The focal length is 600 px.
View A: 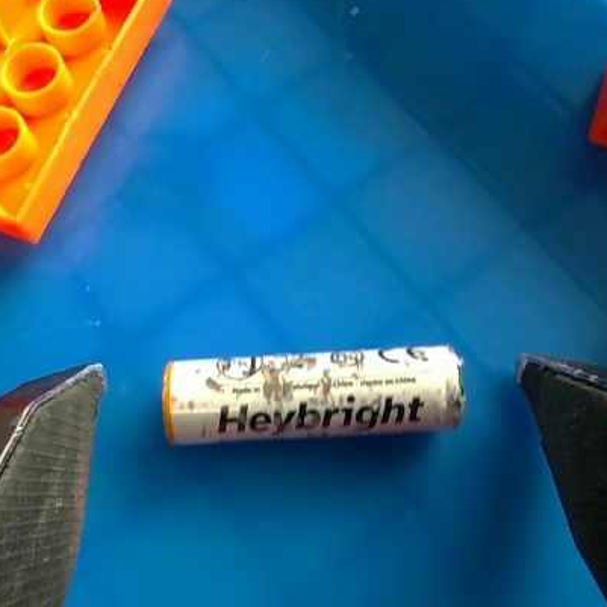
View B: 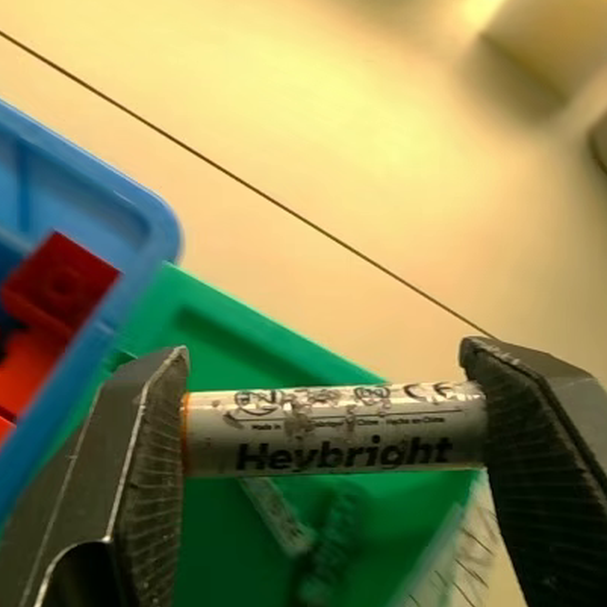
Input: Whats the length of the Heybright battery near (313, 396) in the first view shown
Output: Roughly 46 mm.
